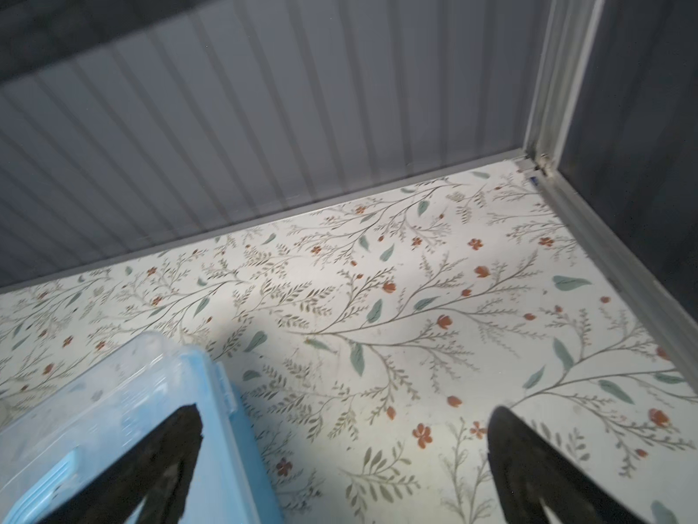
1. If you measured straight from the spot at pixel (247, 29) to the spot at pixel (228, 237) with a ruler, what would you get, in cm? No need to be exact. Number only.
28
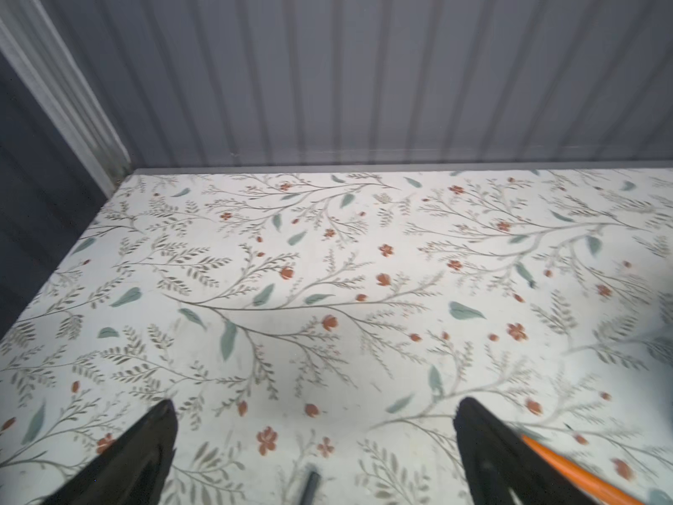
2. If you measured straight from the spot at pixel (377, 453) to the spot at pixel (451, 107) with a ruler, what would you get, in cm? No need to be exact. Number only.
41
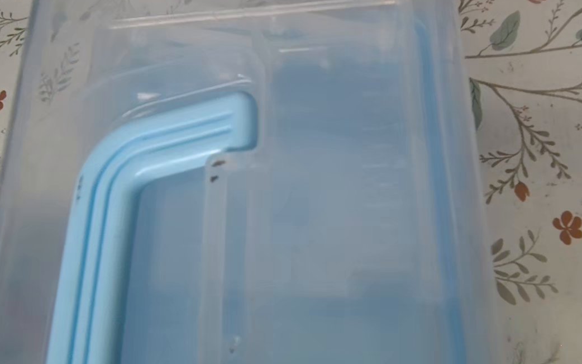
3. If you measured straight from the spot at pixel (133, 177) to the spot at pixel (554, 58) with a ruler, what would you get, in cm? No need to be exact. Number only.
24
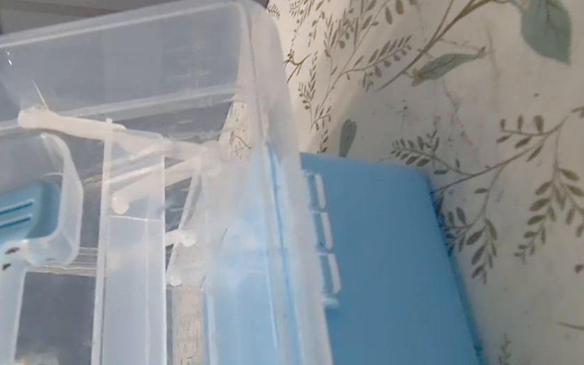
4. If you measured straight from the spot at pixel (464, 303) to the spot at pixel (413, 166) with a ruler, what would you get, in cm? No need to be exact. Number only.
7
